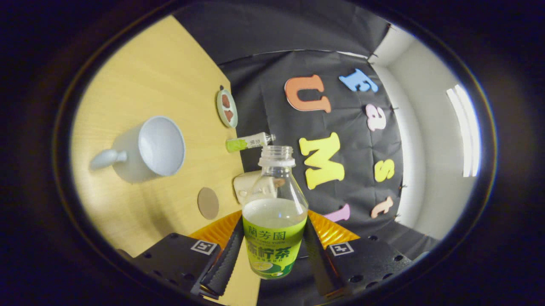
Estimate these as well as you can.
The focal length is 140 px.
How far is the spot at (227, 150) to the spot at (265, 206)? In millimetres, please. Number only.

472

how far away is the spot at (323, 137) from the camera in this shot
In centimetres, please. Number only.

78.8

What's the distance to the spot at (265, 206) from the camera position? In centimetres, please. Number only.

10.1

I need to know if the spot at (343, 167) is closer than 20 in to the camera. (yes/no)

No

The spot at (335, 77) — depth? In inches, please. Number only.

30.0

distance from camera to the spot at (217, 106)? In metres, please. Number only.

0.489

